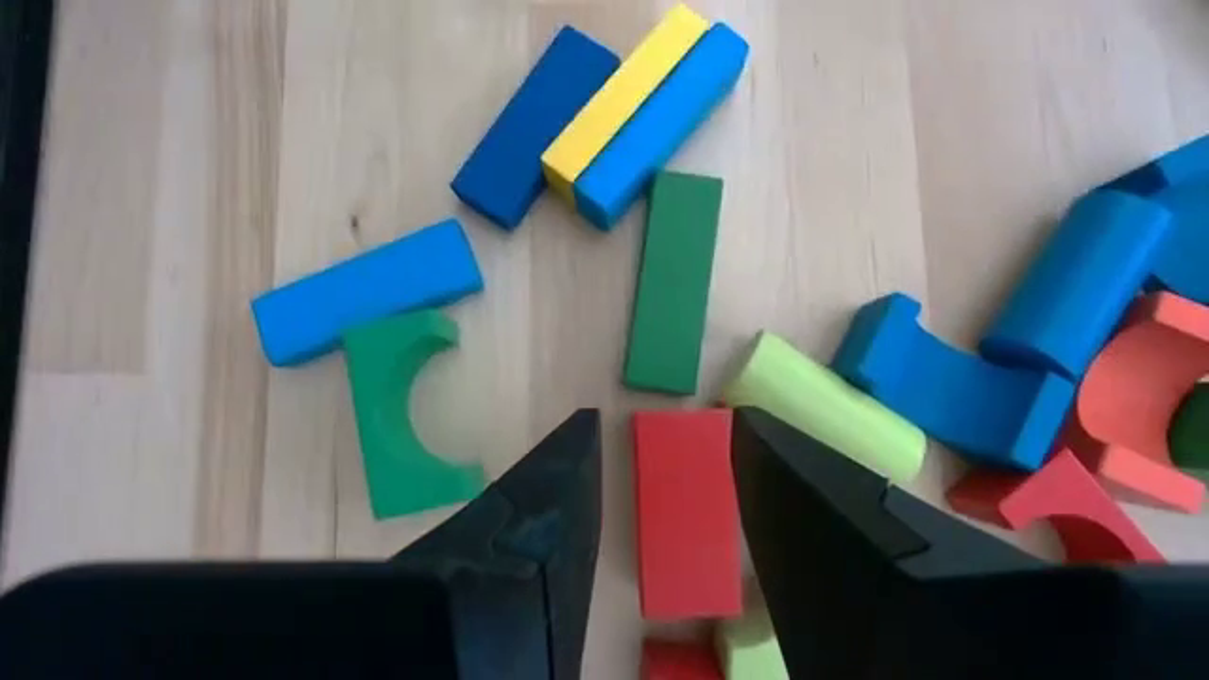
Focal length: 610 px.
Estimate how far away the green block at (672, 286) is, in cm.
20.5
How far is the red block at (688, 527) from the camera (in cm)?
17.6
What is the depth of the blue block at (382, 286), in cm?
20.1
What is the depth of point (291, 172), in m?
0.226
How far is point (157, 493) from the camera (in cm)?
21.2
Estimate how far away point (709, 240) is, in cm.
20.5
